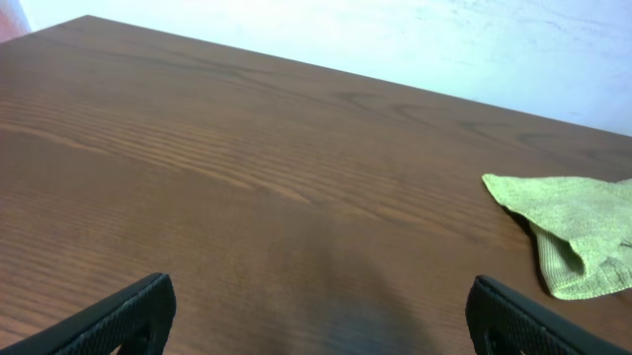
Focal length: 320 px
What's the distance to point (118, 103) from the camera position? In metres, please. Leave out the unit.
0.41
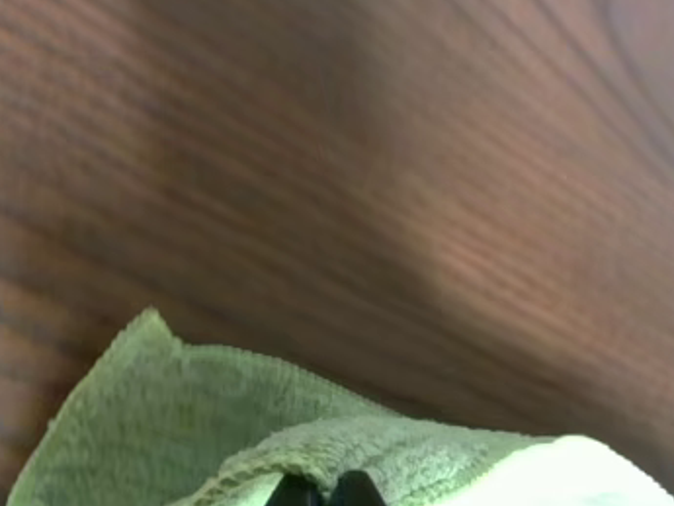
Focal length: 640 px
What's the distance to point (516, 108) from the camera position? In metres, please. Leave out the unit.
0.24
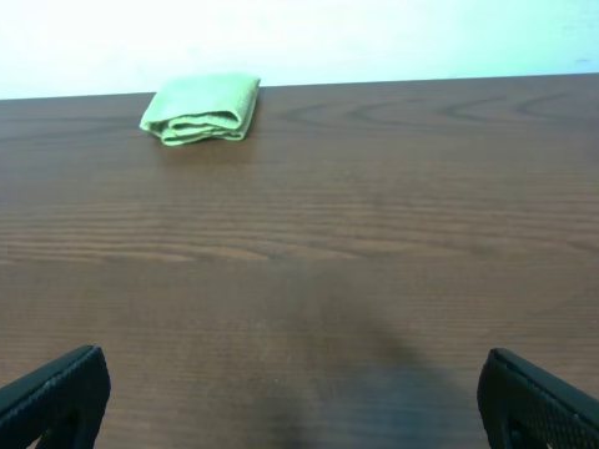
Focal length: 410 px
What's the distance to point (577, 383) from the camera position? In metres, please. Leave out the unit.
0.24
